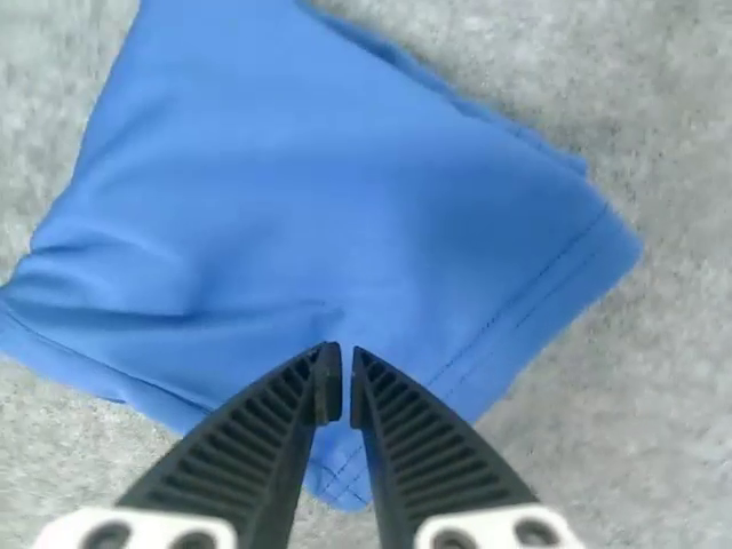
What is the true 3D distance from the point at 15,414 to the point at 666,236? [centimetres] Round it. 27 centimetres
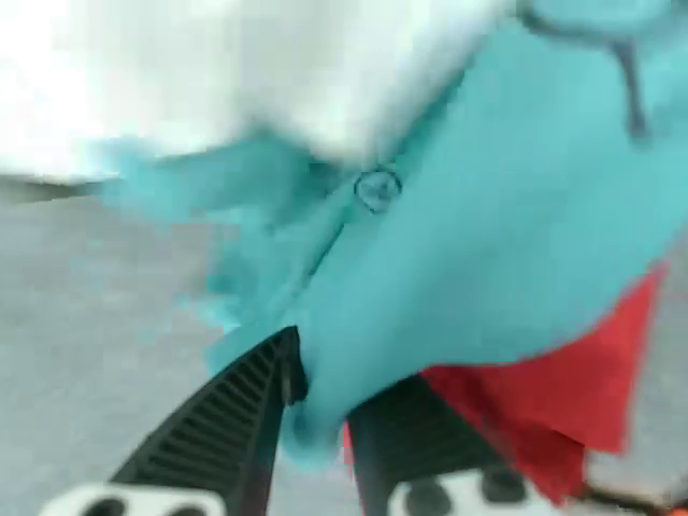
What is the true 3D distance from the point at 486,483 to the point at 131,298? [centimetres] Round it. 18 centimetres
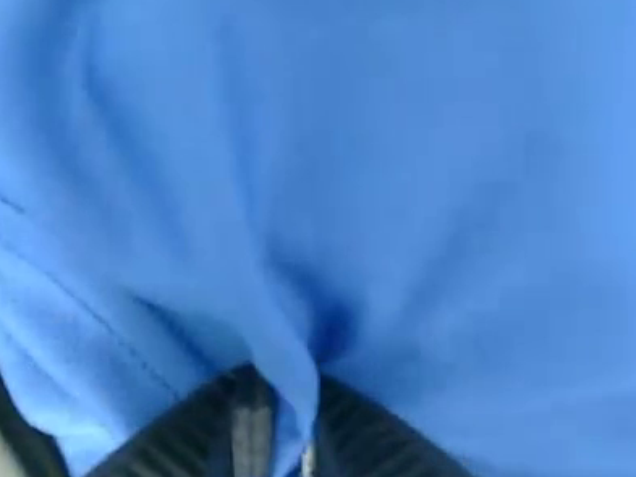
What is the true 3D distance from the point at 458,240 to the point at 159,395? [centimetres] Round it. 6 centimetres
